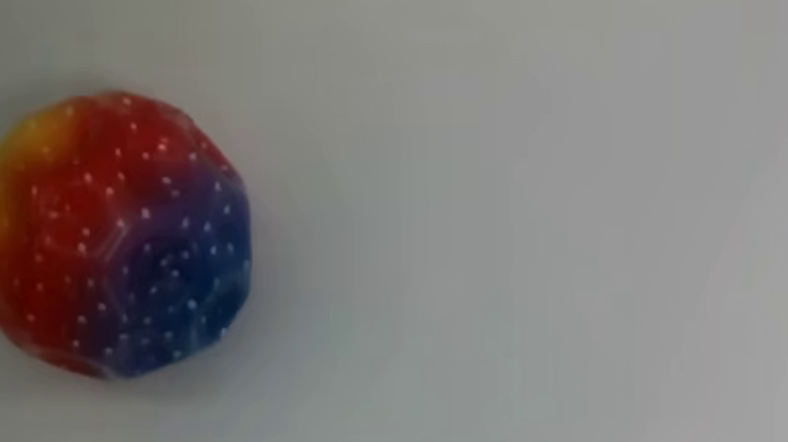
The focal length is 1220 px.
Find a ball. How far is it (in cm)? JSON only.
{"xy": [108, 216], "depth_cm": 26.8}
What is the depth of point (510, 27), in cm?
33.7
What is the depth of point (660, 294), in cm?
33.2
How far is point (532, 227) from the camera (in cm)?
33.4
